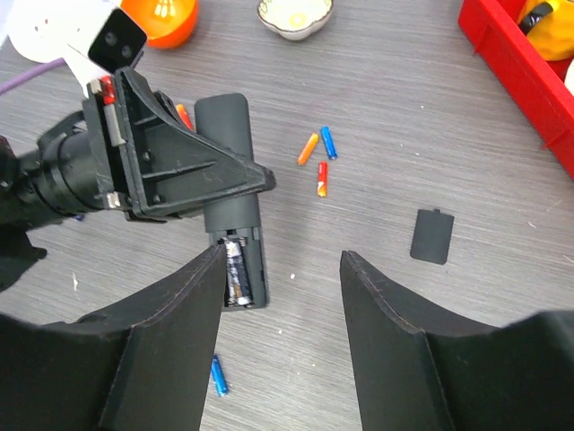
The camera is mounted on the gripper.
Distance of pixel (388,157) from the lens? It's roughly 0.420 m from the lens.
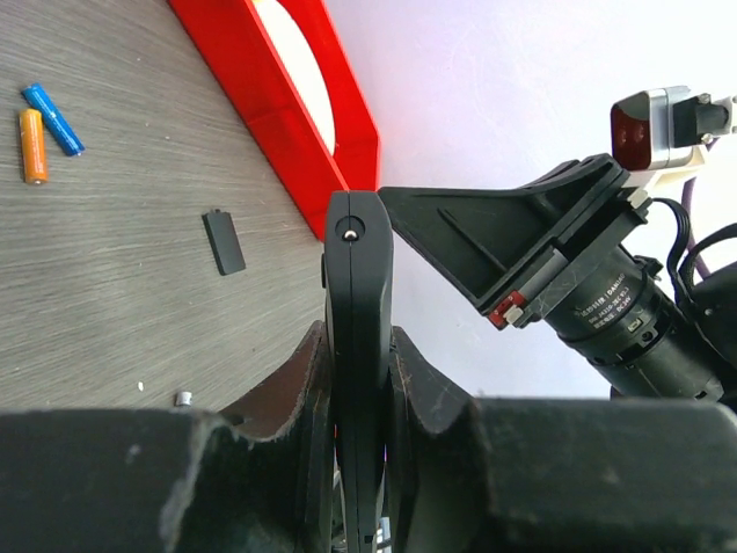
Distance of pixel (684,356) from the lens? It's roughly 0.235 m from the lens.
